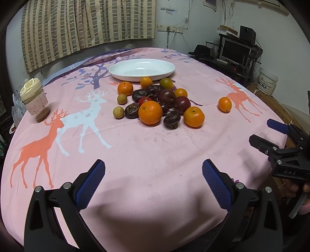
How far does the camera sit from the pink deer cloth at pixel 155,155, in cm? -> 18.4
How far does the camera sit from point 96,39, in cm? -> 78.3
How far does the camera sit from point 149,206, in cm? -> 12.7
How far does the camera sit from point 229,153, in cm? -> 17.7
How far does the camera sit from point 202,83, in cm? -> 38.1
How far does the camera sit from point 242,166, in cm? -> 15.5
